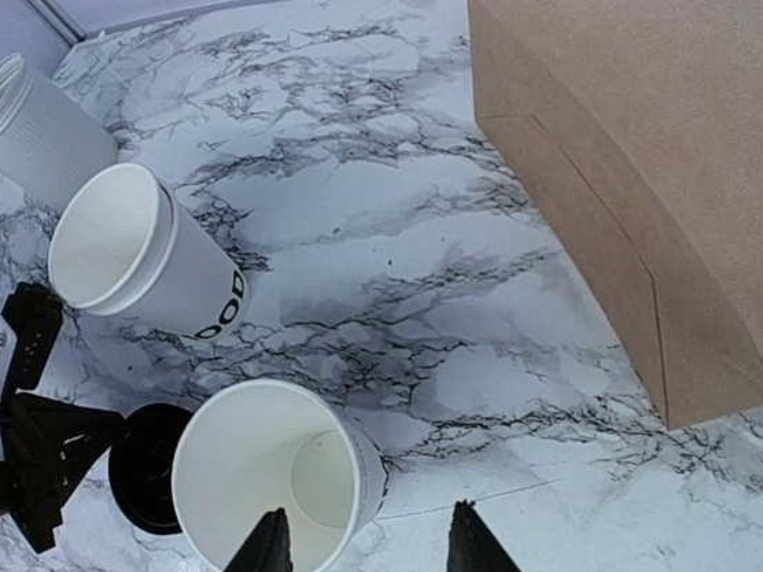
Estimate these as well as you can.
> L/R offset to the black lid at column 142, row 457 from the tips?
16 cm to the left
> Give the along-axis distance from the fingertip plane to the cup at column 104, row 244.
19 cm
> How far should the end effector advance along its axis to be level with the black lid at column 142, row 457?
15 cm
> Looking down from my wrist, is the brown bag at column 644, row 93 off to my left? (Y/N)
N
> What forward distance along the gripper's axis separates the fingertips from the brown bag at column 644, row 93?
14 cm
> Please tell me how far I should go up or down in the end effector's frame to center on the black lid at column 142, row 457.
15 cm down
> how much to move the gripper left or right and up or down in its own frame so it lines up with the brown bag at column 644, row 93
13 cm to the right; 9 cm up
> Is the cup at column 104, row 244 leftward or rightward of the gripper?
left
